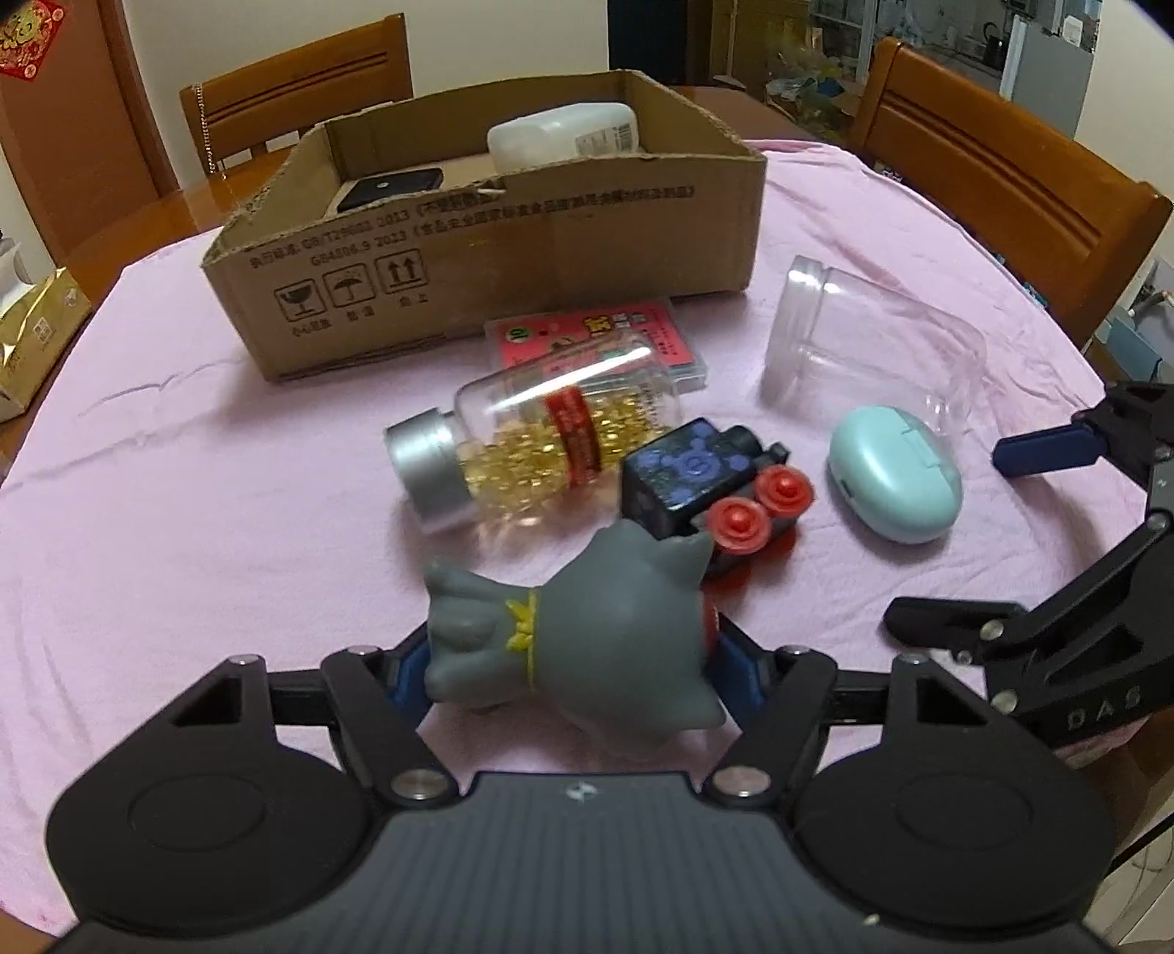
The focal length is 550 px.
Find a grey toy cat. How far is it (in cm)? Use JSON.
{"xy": [617, 637], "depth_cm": 11.5}
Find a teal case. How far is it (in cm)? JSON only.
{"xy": [894, 472], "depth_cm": 16.8}
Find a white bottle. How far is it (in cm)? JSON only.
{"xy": [572, 130], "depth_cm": 28.2}
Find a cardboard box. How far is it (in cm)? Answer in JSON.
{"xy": [315, 289], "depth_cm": 20.3}
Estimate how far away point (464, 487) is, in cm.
15.9
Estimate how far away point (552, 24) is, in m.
1.43
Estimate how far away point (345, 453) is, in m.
0.21
